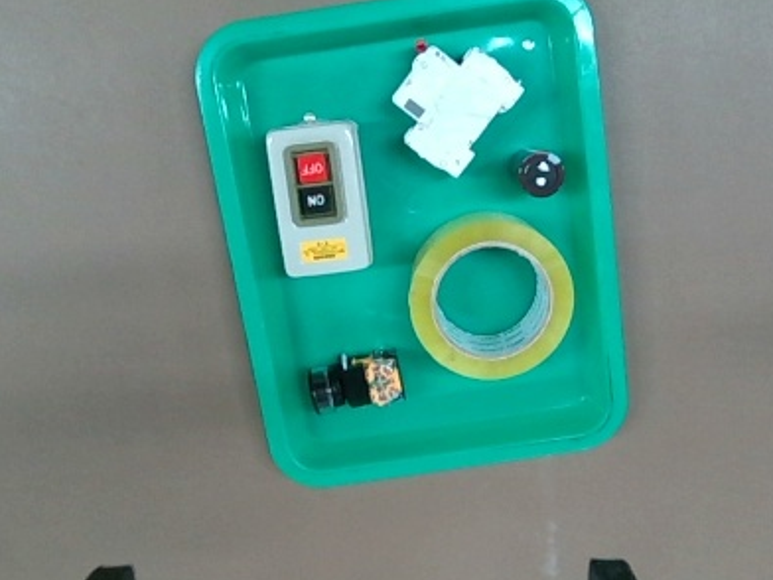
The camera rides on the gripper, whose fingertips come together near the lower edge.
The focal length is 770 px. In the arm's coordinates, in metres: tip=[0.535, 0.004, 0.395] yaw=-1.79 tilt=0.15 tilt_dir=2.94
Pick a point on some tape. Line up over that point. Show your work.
Tape: pixel (507, 354)
Going straight down, the gripper lands at: (397, 243)
Gap right in the picture ≈ 0.074 m
Gap up in the picture ≈ -0.072 m
Picture right, in the arm's axes = (cos(yaw), sin(yaw)) = (cos(-1.79), sin(-1.79)) = (-0.217, -0.976)
Picture up, in the arm's axes = (-sin(yaw), cos(yaw)) = (0.976, -0.217)
Move = gap right × picture right + gap up × picture up = 0.074 × (-0.217, -0.976) + (-0.072) × (0.976, -0.217) = (-0.086, -0.057) m
Goal = tip + move = (0.535, 0.004) + (-0.086, -0.057) = (0.449, -0.053) m
Distance to move = √((-0.086)² + (-0.057)²) = 0.103 m
Lined up before the move (within 0.02 m)? 0.103 ≥ 0.02, so no
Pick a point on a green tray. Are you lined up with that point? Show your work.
Green tray: pixel (336, 62)
Going straight down, the gripper lands at: (397, 243)
Gap right in the picture ≈ -0.039 m
Gap up in the picture ≈ 0.128 m
Picture right, in the arm's axes = (cos(yaw), sin(yaw)) = (cos(-1.79), sin(-1.79)) = (-0.217, -0.976)
Picture up, in the arm's axes = (-sin(yaw), cos(yaw)) = (0.976, -0.217)
Move = gap right × picture right + gap up × picture up = -0.039 × (-0.217, -0.976) + 0.128 × (0.976, -0.217) = (0.133, 0.010) m
Goal = tip + move = (0.535, 0.004) + (0.133, 0.010) = (0.668, 0.014) m
Distance to move = √(0.133² + 0.010²) = 0.133 m
Lined up (within 0.02 m)? 0.133 ≥ 0.02, so no
